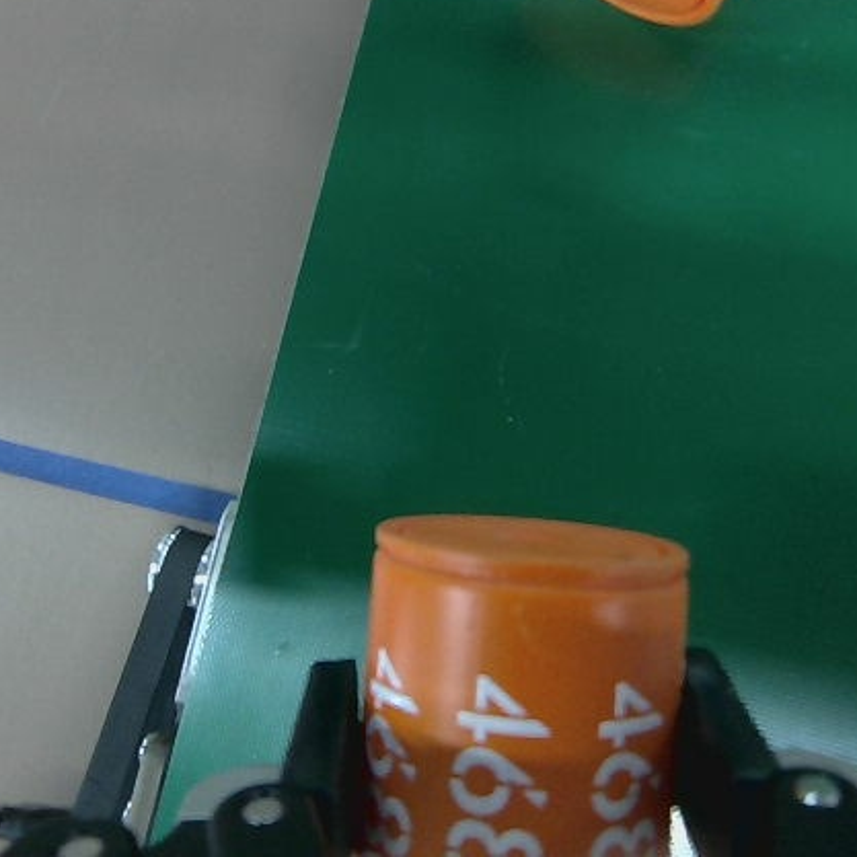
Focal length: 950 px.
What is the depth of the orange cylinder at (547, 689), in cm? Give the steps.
Real span ≈ 4.4 cm
Edge pixels: (368, 684), (678, 694)
Apparent span = √((678 - 368)² + (694 - 684)²) = 310 px
Depth = focal length × real span / apparent span = 950 × 4.4 / 310 = 13.5 cm
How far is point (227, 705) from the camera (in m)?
0.216
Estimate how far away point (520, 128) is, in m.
0.224
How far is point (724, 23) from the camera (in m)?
0.221
